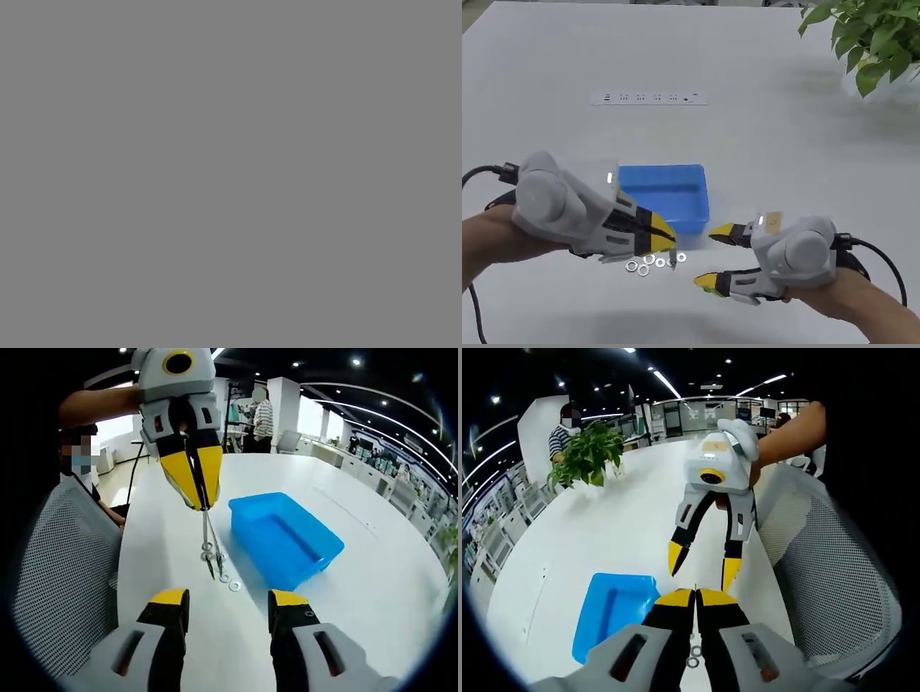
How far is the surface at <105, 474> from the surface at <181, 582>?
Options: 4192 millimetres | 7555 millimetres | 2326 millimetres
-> 4192 millimetres
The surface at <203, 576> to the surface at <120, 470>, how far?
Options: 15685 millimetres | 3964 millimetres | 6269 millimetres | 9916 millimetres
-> 3964 millimetres
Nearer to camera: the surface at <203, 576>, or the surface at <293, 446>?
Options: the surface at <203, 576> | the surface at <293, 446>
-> the surface at <203, 576>
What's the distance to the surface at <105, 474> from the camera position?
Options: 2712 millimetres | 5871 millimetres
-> 2712 millimetres
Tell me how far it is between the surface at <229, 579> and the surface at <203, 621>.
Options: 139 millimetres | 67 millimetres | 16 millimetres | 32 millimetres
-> 67 millimetres
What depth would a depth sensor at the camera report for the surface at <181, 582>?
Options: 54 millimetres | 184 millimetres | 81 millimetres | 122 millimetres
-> 184 millimetres
